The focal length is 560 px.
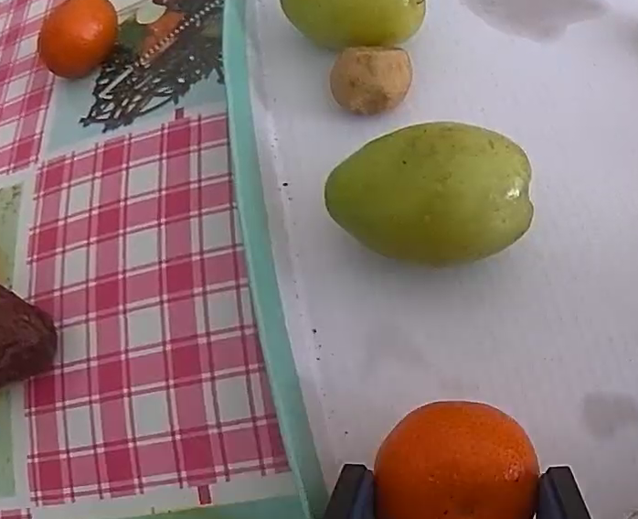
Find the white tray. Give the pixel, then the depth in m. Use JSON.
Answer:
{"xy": [622, 200], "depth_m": 0.160}

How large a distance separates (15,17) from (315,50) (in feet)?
0.570

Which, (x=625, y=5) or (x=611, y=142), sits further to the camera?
(x=625, y=5)

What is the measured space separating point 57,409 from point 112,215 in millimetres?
66

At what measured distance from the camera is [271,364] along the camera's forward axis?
124 mm

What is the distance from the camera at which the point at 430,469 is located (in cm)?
10.8

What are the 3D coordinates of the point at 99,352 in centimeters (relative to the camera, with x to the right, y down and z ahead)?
(-7.0, 2.7, 16.6)

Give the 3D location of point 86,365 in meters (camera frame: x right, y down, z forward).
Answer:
(-0.075, 0.031, 0.165)

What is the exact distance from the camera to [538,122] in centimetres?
17.5

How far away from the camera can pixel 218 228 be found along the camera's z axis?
177mm

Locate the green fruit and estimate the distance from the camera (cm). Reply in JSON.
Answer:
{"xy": [430, 192], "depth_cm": 13.0}

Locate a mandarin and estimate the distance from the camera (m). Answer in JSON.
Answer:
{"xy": [457, 482], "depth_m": 0.105}

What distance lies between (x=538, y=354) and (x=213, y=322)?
0.310 feet

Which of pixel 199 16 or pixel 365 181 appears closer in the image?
pixel 365 181

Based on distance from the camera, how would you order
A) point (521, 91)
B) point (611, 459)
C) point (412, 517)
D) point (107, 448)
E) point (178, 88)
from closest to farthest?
1. point (412, 517)
2. point (611, 459)
3. point (107, 448)
4. point (521, 91)
5. point (178, 88)

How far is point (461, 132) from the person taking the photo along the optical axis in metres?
0.135

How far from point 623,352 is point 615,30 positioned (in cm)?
13.4

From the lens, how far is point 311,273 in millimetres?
164

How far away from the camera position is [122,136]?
0.653 ft

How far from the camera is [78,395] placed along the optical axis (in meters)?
0.162
